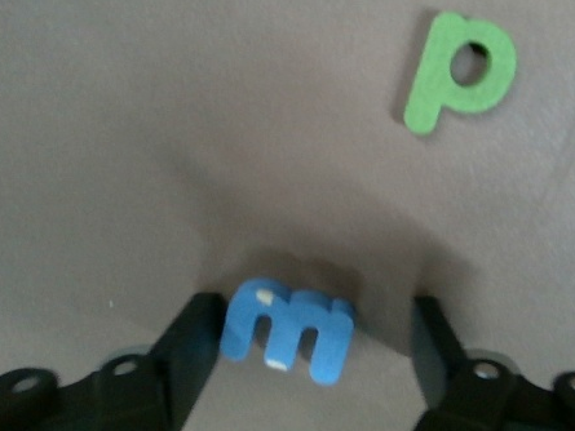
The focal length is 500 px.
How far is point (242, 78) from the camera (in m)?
0.137
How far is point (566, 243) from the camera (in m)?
0.142
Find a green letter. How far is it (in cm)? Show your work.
Pixel: (436, 90)
Edges: (419, 67), (504, 94)
Size in the image = √((504 - 419)² + (94 - 67)²) = 89 px
Real size ≈ 2.3 cm
Distance from the camera = focal length · real size / size in the image = 500 · 2.3 / 89 = 12.9 cm
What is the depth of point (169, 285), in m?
0.149
